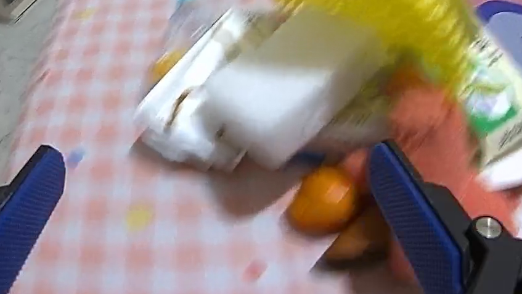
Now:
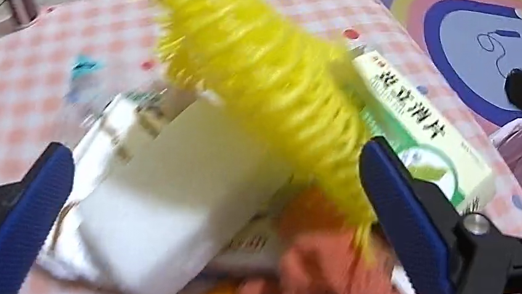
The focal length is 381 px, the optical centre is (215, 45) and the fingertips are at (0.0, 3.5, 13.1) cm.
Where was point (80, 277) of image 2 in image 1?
[191, 157]
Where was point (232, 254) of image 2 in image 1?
[337, 128]
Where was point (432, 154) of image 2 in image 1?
[494, 75]
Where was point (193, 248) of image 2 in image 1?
[315, 107]
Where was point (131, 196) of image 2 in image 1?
[257, 69]
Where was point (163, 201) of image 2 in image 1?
[289, 69]
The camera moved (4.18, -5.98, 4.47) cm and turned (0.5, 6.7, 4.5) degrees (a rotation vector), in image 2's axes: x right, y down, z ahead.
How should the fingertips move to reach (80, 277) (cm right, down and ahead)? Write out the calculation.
Same point in image 1: (191, 157)
Lens distortion: too large to triangulate
Depth ≈ 18.3 cm
Right of the camera ≈ -7.9 cm
Down from the camera ≈ 13.6 cm
Offset = (right, down, depth) − fingertips = (-7.9, 13.6, 18.3) − (0.0, 3.5, 13.1) = (-7.9, 10.1, 5.2) cm
Is that point where the fingertips would close? no
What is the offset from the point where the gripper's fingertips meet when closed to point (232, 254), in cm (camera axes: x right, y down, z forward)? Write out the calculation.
Same point in image 1: (337, 128)
Lens distortion: too large to triangulate
Depth ≈ 16.9 cm
Right of the camera ≈ 0.8 cm
Down from the camera ≈ 10.4 cm
Offset = (right, down, depth) − fingertips = (0.8, 10.4, 16.9) − (0.0, 3.5, 13.1) = (0.8, 6.9, 3.8) cm
Is that point where the fingertips would close? no
